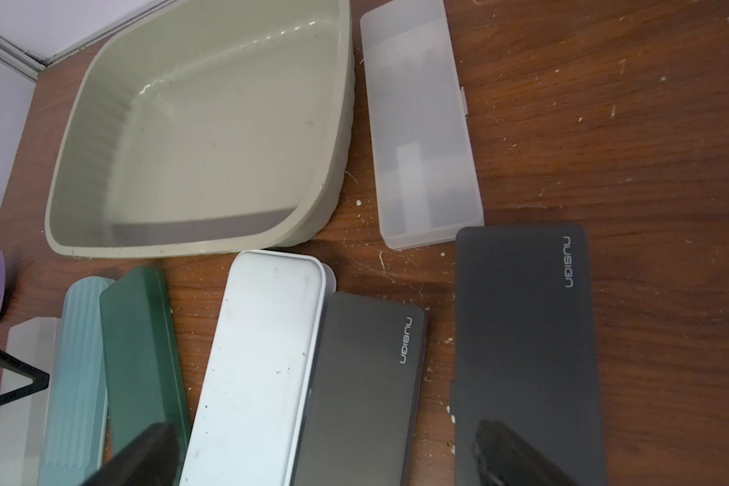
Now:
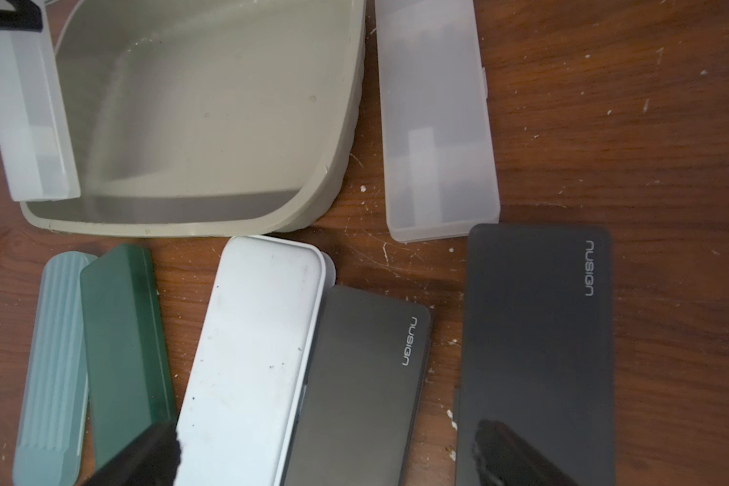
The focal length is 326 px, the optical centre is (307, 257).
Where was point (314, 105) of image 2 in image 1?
[310, 129]
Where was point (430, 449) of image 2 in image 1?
[432, 445]
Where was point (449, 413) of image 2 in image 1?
[448, 408]
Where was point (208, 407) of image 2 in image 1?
[220, 415]
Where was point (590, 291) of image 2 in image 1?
[569, 283]
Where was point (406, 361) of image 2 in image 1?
[403, 359]
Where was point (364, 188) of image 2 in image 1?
[359, 202]
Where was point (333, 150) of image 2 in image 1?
[326, 169]
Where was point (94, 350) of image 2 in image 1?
[113, 367]
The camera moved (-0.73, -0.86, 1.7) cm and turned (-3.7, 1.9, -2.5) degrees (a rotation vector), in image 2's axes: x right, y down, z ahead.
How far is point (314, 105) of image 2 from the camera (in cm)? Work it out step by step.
In image 1: (310, 129)
Lens distortion: small, but non-square pixels can throw off triangulation
Estimated depth ≈ 28.5 cm
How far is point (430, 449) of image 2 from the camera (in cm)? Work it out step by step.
In image 1: (432, 445)
Lens distortion: small, but non-square pixels can throw off triangulation
Estimated depth ≈ 20.2 cm
